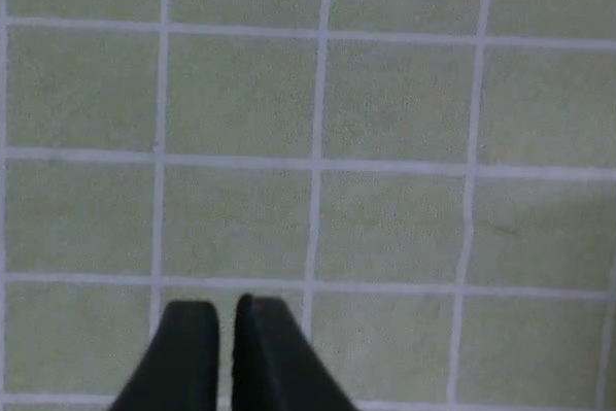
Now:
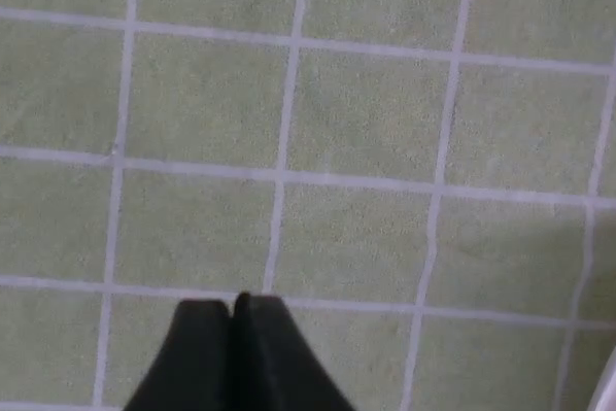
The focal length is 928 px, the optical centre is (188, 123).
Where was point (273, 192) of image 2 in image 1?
[310, 180]
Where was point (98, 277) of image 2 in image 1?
[146, 270]
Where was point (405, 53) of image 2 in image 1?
[430, 39]
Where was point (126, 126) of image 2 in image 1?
[165, 123]
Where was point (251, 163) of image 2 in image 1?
[287, 153]
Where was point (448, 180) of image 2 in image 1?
[481, 161]
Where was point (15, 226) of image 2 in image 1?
[65, 224]
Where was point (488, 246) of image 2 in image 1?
[524, 224]
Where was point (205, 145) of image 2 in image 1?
[242, 138]
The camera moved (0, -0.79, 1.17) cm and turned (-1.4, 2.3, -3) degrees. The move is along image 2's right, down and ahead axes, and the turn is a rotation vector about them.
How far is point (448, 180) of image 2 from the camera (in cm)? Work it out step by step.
Match in image 1: (481, 161)
Lens distortion: small
Corrected for the turn = (481, 161) rotated by (1.4, -2.3, 3) degrees = (439, 152)
Disparity in y = 152 - 180 = -28 px
Pixels from centre = 152 - 123 = 29 px
Depth = (focal length · move down - pixels from centre · move ahead) / disparity = (928 · (-0.79) - 29 · 1.17) / (-28) = (-733.12 - 33.93) / (-28) = -767.05 / (-28) = 27.4 cm
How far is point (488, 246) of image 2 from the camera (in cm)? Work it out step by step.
Match in image 1: (524, 224)
Lens distortion: small
Corrected for the turn = (524, 224) rotated by (1.4, -2.3, 3) degrees = (477, 216)
Disparity in y = 216 - 246 = -30 px
Pixels from centre = 216 - 123 = 93 px
Depth = (focal length · move down - pixels from centre · move ahead) / disparity = (928 · (-0.79) - 93 · 1.17) / (-30) = (-733.12 - 108.81) / (-30) = -841.93 / (-30) = 28.1 cm
